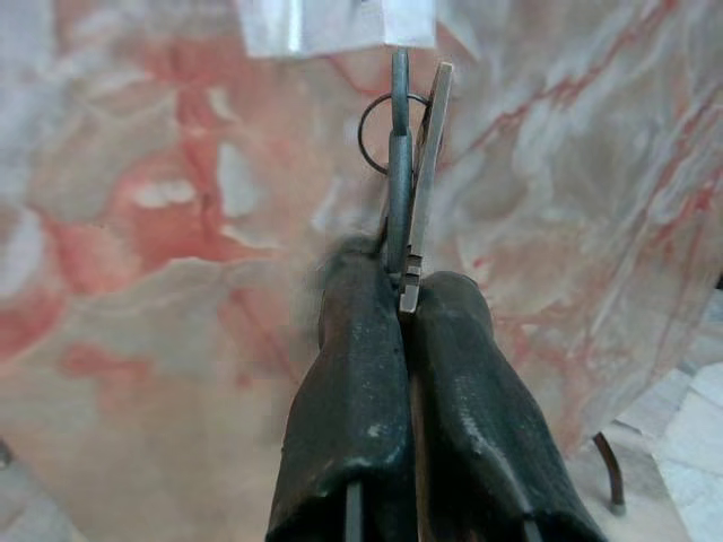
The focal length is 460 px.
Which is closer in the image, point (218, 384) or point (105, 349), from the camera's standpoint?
point (105, 349)

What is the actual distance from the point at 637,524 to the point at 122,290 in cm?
95.8

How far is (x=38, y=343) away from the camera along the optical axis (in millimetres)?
187

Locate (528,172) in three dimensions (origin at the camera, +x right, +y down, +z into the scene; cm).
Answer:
(11.5, -7.0, 32.5)

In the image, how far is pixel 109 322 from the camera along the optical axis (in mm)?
199

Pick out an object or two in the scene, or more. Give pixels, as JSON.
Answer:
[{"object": "keys", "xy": [409, 168]}]

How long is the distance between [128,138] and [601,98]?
0.321 metres

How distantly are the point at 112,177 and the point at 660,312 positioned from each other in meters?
0.681

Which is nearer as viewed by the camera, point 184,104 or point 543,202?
point 184,104

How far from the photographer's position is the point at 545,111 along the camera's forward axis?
307 mm

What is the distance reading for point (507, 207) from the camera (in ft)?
1.075

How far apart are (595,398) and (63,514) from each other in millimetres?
610

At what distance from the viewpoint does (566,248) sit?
401 millimetres

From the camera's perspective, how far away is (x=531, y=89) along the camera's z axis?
0.290 m

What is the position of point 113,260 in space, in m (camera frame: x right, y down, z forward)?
(-0.105, -0.004, 0.190)

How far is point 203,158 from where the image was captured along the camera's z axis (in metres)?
0.194

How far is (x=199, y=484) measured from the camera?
27.1 cm

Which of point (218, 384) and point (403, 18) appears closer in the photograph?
point (403, 18)
